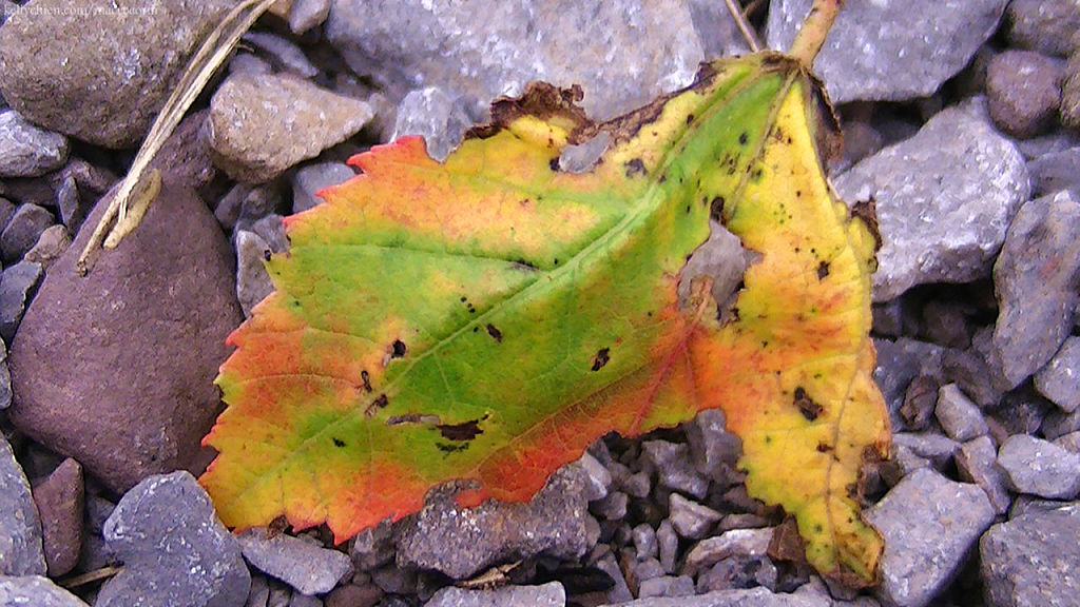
The brown rock @ (131, 344) width, in centimeters? Digits only. 2.4
Sanity check: how long is the small pebble @ (295, 561) really, in centimeters? Digits only. 1.3
Estimate how far from the lens the brown rock @ (131, 344) is. Give it in centimeters. Digits only. 16.8
how far is it the small pebble @ (295, 561) to the brown rock @ (131, 344)
Give it in centimeters. Digits only. 3.2
